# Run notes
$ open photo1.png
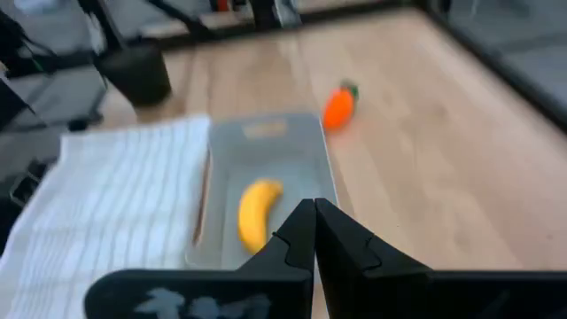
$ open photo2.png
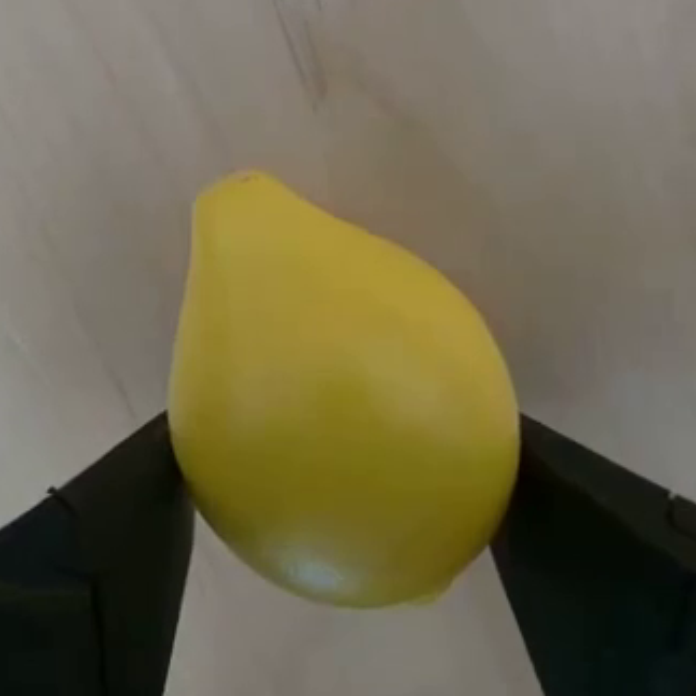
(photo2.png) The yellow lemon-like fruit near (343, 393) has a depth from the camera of seventy-three millimetres.
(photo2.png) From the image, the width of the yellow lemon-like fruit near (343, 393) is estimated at forty millimetres.
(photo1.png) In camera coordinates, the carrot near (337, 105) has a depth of four hundred twenty-one millimetres.
